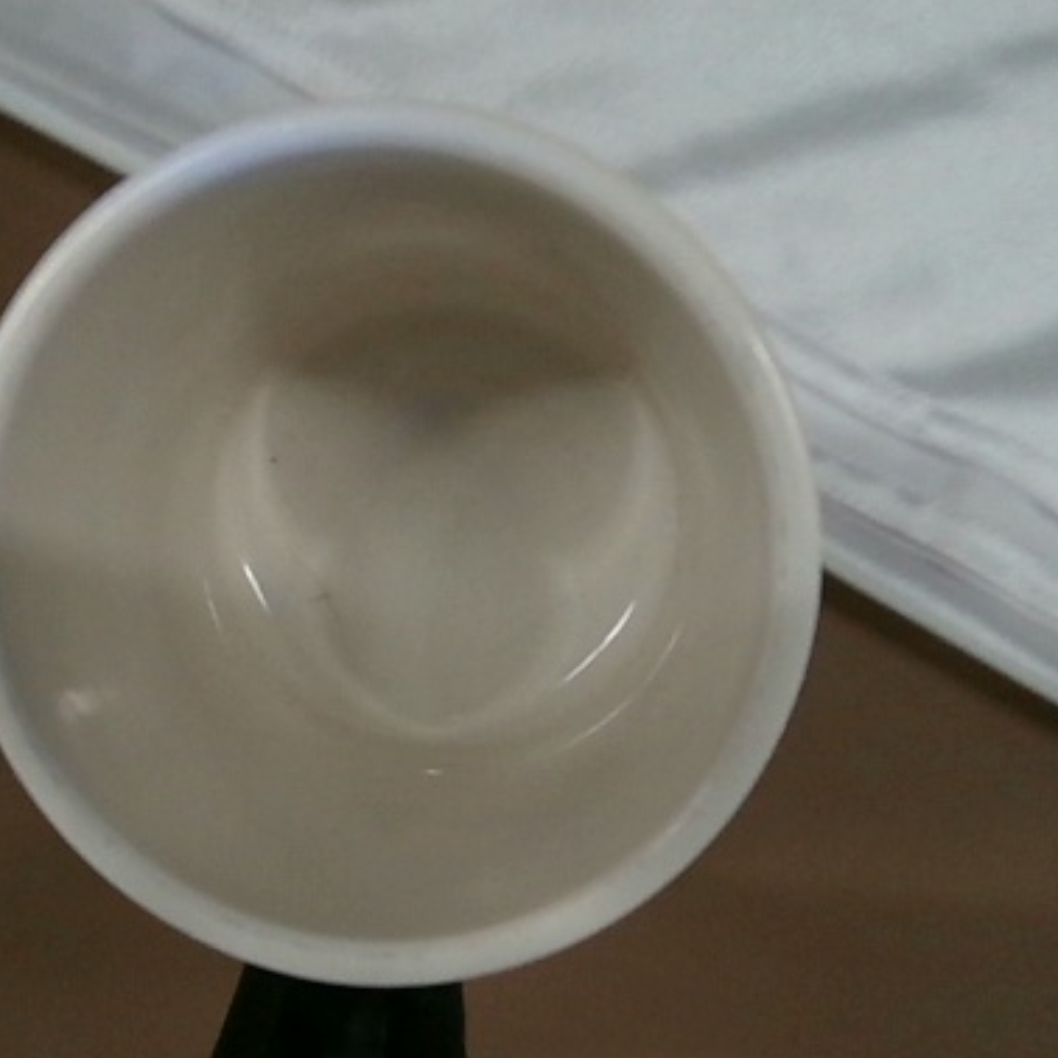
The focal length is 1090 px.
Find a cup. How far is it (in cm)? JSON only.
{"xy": [390, 555], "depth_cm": 20.2}
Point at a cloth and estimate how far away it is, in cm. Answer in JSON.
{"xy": [997, 180], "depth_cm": 25.9}
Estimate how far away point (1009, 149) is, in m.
0.26
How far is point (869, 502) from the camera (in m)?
0.27
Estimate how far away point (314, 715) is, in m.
0.20
